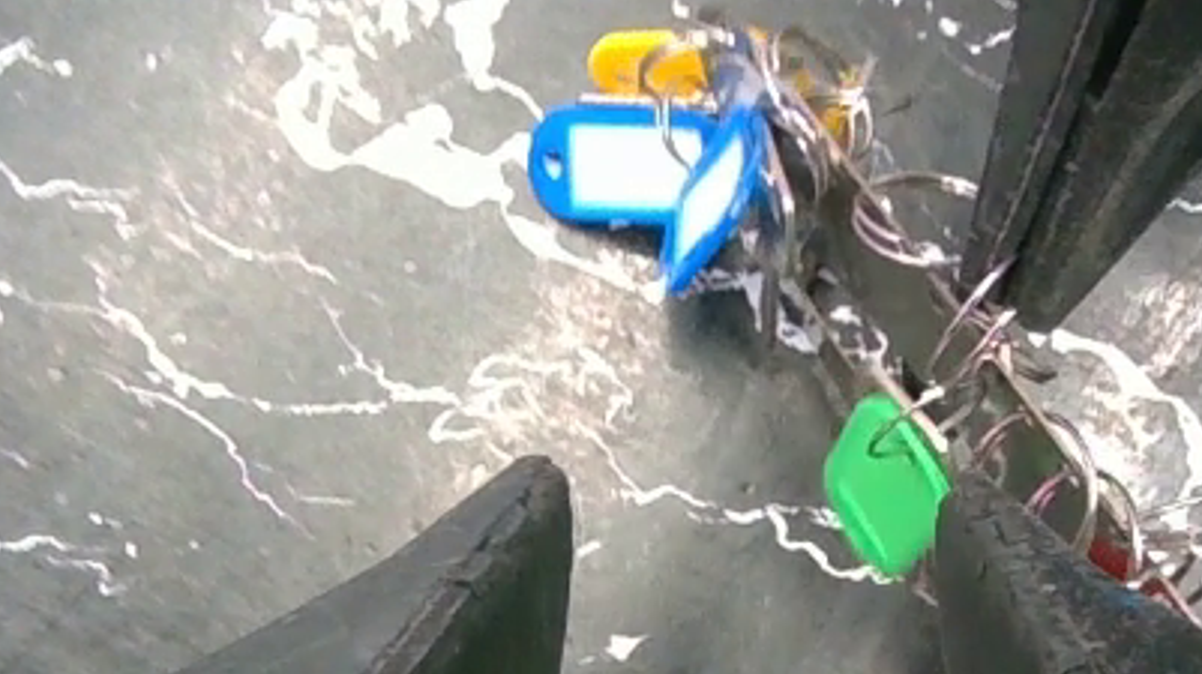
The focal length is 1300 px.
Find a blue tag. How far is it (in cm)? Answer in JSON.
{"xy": [609, 172], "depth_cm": 25.3}
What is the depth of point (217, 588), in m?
0.242
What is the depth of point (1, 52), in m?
0.265
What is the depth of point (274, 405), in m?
0.251
